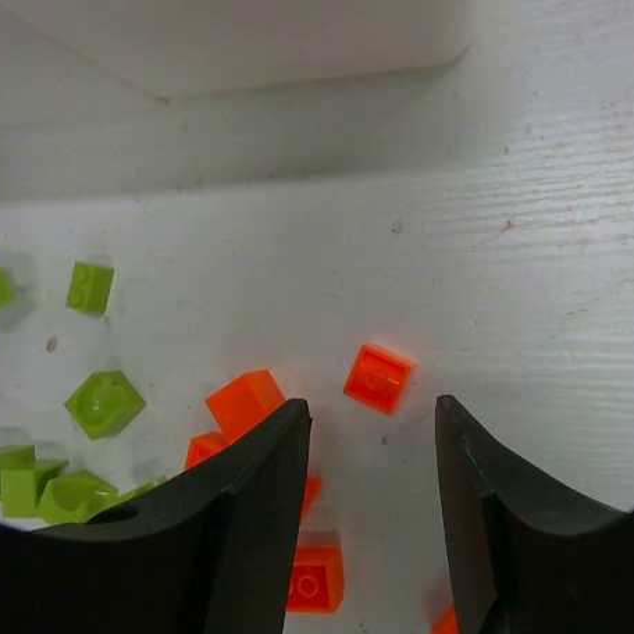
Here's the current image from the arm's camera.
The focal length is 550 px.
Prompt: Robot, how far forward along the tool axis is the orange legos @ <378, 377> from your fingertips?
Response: 12 millimeters

